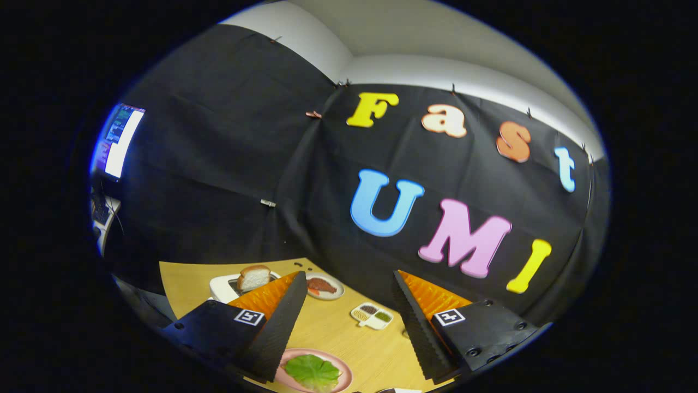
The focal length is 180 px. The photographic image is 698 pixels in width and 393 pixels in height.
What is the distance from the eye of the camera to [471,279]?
0.55 m

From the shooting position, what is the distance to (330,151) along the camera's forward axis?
1030 millimetres

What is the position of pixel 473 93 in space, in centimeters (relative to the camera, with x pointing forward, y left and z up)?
(67.6, -70.8, 75.1)

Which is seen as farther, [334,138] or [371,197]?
[334,138]

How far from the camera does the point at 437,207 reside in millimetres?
688

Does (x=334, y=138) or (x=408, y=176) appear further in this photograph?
(x=334, y=138)

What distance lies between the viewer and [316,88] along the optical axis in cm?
103.6

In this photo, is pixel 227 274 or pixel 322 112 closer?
pixel 227 274

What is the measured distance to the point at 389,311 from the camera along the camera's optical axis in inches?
25.00

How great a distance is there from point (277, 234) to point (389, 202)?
754mm

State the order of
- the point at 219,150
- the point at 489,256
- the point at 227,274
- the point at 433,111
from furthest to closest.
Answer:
the point at 433,111 > the point at 219,150 > the point at 489,256 > the point at 227,274

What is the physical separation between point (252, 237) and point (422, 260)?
992 millimetres

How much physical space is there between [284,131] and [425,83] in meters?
0.99

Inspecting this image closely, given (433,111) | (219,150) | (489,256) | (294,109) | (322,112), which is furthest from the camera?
(322,112)

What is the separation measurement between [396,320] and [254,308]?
27.81 inches

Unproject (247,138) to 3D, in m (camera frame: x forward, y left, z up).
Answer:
(0.808, 0.597, 0.418)

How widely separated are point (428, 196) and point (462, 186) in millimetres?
160

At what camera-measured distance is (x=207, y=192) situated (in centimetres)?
70.4

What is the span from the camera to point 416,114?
814 mm

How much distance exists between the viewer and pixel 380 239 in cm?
77.5

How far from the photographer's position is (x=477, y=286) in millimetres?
527

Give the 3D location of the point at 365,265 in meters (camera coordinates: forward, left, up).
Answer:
(0.784, -0.053, -0.326)

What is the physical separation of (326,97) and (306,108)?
220 millimetres
